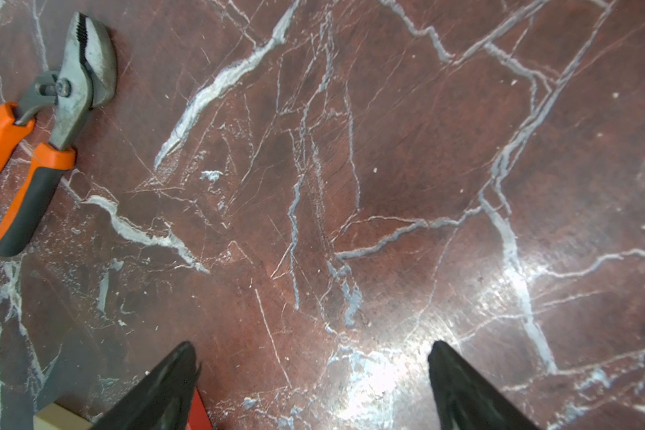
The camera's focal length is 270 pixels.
Which way should I jog the tool to line it up with the tan block near (x=60, y=423), left or right?

Confirmed: left.

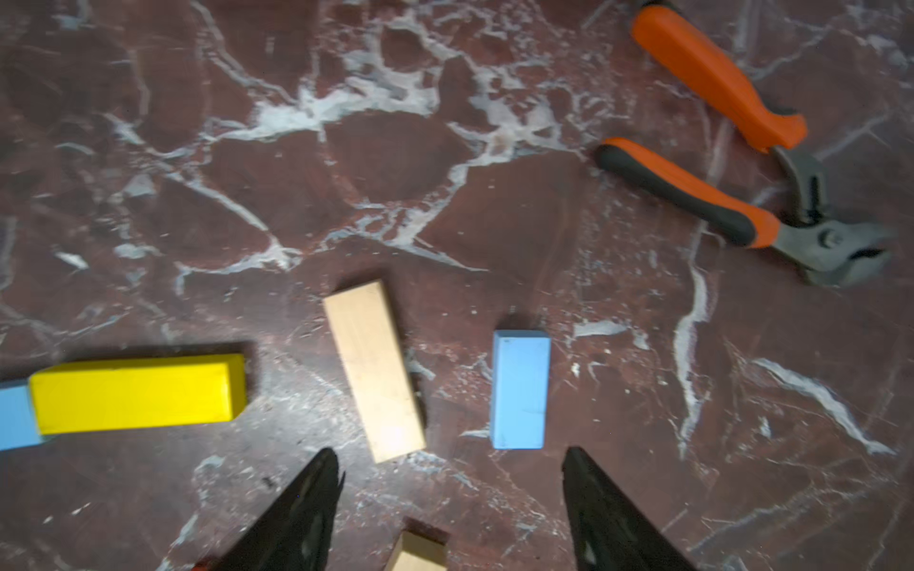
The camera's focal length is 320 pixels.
Which way should I jog the tool to line it up with the light-blue block, left or right?

Confirmed: right.

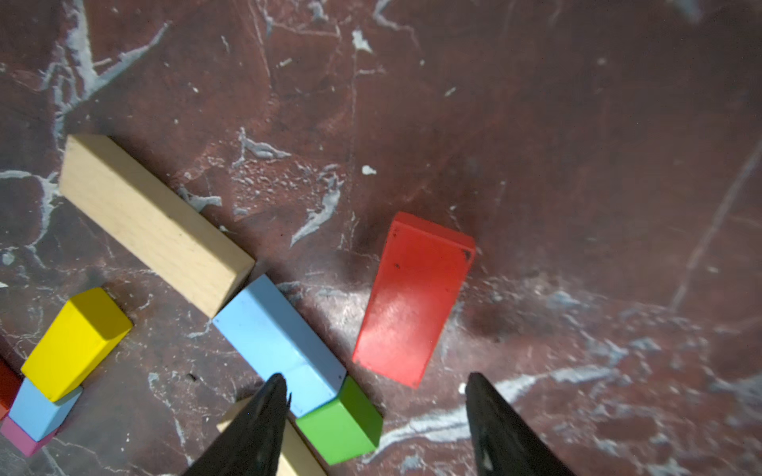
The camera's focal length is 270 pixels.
Which way should I jog the tool to line it up with the red block, left or right?

Confirmed: right.

